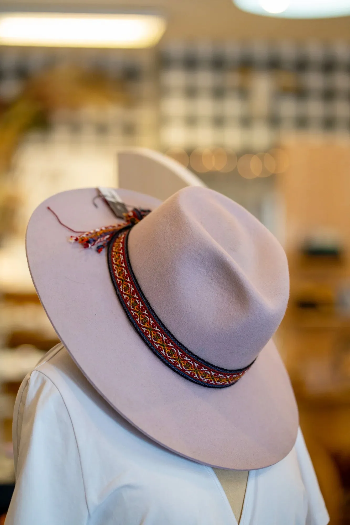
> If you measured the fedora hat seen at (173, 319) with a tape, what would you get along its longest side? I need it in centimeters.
roughly 35.3 cm
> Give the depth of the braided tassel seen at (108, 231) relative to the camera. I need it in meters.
roughly 0.929 m
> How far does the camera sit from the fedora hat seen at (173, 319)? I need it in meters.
roughly 0.863 m
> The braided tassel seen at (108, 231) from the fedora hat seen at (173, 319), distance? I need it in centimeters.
roughly 13.4 cm
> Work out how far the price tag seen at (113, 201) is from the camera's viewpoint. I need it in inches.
roughly 38.9 in
